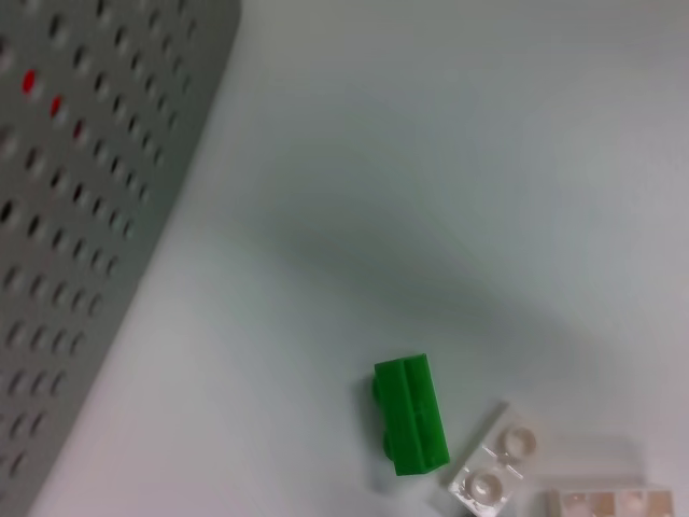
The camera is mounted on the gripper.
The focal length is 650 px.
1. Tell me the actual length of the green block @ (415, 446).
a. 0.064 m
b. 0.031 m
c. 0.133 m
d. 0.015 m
b
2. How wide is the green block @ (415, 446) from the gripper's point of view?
0.016 m
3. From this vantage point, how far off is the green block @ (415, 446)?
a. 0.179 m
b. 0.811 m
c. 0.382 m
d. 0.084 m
a
